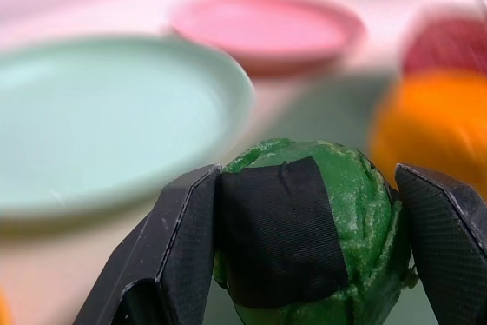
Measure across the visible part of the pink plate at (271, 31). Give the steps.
True size ≈ 18.2 cm
Edge pixels: (175, 31), (364, 31)
Apparent size = 364 − 175 = 189 px
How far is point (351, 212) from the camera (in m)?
0.08
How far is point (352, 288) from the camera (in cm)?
7.5
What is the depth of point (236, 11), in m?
0.41
